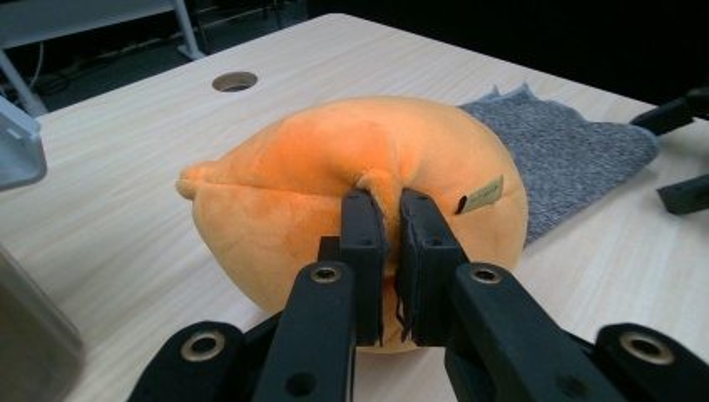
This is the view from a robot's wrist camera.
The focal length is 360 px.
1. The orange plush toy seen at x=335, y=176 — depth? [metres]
0.117 m
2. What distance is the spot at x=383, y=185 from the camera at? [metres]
0.107 m
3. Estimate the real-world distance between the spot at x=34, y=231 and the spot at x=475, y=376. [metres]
0.299 m
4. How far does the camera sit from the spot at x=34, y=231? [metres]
0.245 m
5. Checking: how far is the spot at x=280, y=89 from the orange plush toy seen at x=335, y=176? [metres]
0.304 m
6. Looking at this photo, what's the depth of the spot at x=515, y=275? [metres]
0.220 m
